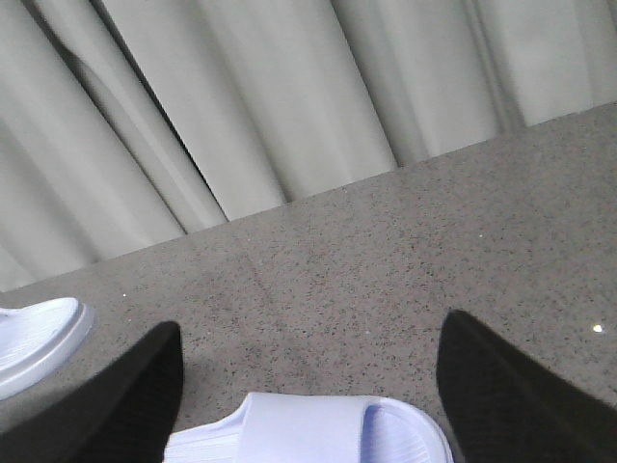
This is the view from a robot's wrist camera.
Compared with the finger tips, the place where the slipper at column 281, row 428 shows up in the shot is lower.
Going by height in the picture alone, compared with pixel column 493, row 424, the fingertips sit higher.
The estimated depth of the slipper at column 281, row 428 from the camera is 11.5 in.
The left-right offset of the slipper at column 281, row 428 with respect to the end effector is 0.7 in left.
